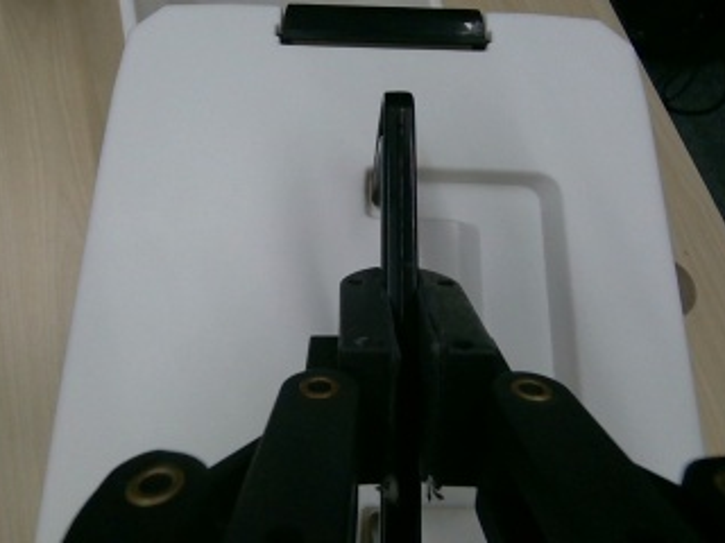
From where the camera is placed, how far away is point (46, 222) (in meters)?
0.341

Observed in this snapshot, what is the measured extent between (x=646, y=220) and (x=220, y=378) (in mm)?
124

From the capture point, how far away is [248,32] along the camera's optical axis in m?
0.163

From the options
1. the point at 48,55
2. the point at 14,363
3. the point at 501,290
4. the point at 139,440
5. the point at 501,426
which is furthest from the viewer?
the point at 48,55

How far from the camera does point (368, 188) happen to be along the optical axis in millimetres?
140

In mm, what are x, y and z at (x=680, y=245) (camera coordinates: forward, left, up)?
(436, -278, 23)

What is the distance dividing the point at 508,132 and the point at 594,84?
36mm

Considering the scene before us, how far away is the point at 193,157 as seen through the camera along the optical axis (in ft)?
0.468

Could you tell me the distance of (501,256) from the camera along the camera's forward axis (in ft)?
0.454

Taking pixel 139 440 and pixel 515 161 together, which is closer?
pixel 139 440

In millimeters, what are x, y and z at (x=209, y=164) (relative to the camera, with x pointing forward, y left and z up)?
(142, 45, 31)

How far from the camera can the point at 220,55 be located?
0.160m

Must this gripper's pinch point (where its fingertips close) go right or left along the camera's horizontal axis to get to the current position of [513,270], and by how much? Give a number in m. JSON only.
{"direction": "right", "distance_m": 0.037}

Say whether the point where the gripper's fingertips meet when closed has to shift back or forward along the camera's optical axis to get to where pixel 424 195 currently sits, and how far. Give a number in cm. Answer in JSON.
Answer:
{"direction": "forward", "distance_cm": 3.1}

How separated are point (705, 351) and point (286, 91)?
415 mm

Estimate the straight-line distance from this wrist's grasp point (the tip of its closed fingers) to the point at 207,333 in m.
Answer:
0.044

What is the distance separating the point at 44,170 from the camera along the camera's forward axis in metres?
0.351

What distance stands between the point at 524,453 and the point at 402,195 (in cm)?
5.8

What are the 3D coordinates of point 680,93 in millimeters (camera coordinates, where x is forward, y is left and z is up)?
(1422, -904, 506)

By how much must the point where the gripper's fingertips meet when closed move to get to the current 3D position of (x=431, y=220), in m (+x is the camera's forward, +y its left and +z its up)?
(0.028, -0.015, 0.023)

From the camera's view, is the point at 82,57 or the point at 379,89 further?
the point at 82,57

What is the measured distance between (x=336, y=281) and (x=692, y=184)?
0.460 meters

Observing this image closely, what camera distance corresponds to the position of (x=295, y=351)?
11.8cm

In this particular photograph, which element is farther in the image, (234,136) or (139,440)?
(234,136)

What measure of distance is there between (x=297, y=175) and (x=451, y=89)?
58 millimetres

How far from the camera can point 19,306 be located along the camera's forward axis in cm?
32.1

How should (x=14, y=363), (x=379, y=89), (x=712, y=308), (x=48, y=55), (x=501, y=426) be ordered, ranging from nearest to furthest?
(x=501, y=426)
(x=379, y=89)
(x=14, y=363)
(x=48, y=55)
(x=712, y=308)
